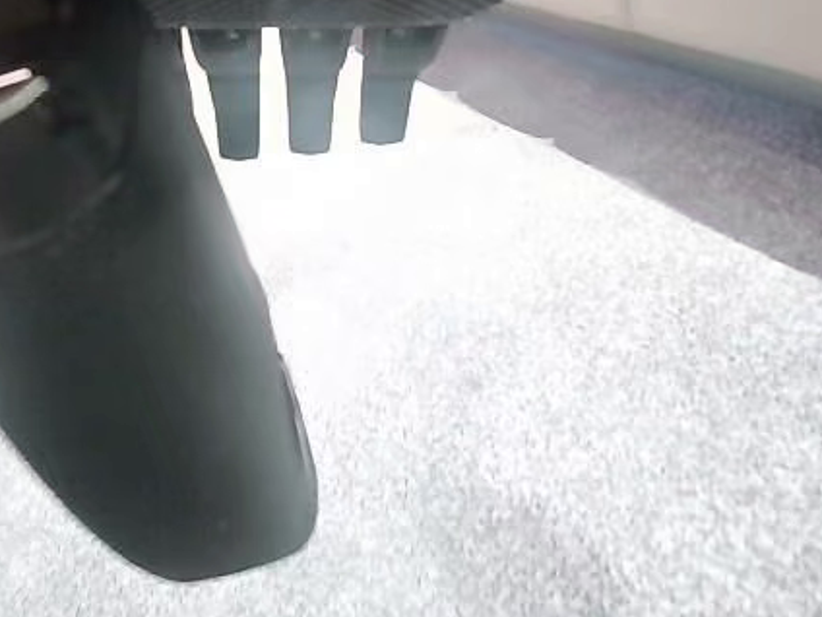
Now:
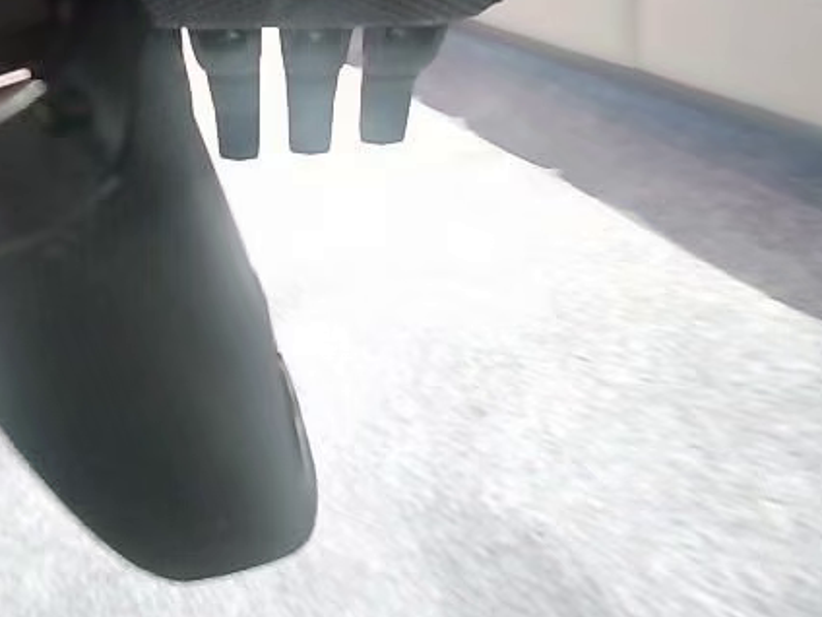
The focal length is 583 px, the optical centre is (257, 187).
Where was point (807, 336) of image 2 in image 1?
[812, 297]
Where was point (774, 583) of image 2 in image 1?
[787, 553]
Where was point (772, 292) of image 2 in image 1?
[777, 254]
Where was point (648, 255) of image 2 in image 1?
[648, 221]
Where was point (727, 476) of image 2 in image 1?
[733, 442]
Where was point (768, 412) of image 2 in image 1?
[775, 376]
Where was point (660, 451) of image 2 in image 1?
[661, 418]
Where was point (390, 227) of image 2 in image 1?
[383, 203]
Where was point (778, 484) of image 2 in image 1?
[786, 449]
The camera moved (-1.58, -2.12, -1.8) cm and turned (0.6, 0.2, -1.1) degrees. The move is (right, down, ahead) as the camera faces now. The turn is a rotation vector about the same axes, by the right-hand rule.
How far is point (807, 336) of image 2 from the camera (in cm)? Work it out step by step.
Match in image 1: (812, 297)
Lens distortion: small
Without the rotation = (812, 297) rotated by (-0.6, -0.2, 1.1) degrees = (807, 314)
Shift in y = 314 − 336 = -22 px
Pixels from centre = 314 − 187 = 127 px
Depth = (focal length × move down − pixels from centre × move ahead) / shift = (583 × (-2.12) − 127 × (-1.8)) / (-22) = (-1235.96 − (-228.6)) / (-22) = -1007.36 / (-22) = 45.8 cm
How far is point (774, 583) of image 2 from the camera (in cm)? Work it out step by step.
Match in image 1: (787, 553)
Lens distortion: too large to triangulate
Depth ≈ 35.7 cm
